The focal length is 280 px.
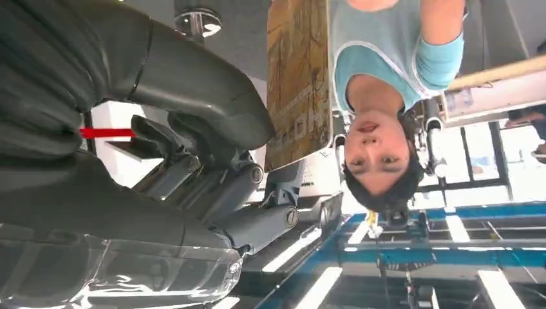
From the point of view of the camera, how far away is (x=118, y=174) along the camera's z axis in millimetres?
3297

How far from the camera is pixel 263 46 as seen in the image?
262.3cm

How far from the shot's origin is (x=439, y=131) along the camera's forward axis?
176.3 centimetres

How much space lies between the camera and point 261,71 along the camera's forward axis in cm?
330.6

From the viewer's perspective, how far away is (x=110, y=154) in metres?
3.30

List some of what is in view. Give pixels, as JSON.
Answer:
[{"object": "card", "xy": [299, 80]}]

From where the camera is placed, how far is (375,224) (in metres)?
1.95

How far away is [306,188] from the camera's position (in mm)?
7894

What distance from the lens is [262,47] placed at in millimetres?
2663
